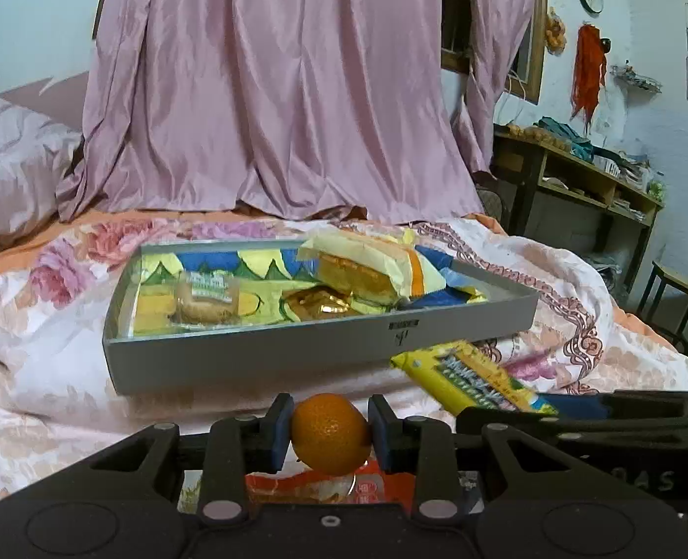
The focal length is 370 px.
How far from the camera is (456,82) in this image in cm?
127.6

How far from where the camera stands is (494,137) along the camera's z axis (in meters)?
1.28

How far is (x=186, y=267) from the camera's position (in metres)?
0.40

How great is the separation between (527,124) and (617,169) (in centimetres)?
52.3

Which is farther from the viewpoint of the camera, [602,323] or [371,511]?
[602,323]

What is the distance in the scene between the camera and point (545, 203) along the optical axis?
1.57 metres

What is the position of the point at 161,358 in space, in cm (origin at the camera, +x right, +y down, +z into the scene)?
(-9.7, 4.0, 17.6)

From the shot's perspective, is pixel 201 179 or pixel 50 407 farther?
pixel 201 179

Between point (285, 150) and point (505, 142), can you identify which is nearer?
point (285, 150)

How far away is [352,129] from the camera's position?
0.95 metres

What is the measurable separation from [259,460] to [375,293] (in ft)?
0.82

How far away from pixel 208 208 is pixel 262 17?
0.53 meters

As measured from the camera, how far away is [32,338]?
21.6cm

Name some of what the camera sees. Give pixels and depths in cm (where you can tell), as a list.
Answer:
- orange-red wrapper (366,488)
- pink curtain (278,99): 81.0 cm
- grey tray (278,358): 20.6 cm
- stool (683,283)
- gold-wrapped sweet (322,303): 31.8 cm
- round wrapped cake (206,298): 25.0 cm

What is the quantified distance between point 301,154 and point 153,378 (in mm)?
790

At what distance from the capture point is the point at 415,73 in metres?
1.03

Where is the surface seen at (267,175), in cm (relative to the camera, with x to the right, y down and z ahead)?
(-17.6, -24.7, 83.1)

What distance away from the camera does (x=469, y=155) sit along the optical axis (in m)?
1.13
